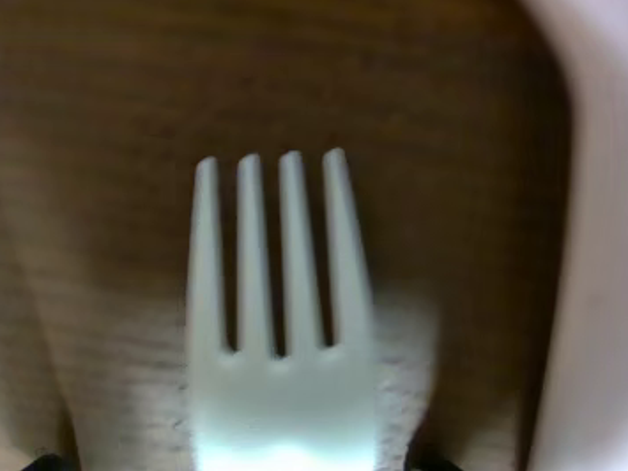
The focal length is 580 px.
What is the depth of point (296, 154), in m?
0.07
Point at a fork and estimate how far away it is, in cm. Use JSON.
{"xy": [285, 409], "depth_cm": 8.5}
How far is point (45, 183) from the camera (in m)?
0.07
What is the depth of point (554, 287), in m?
0.08
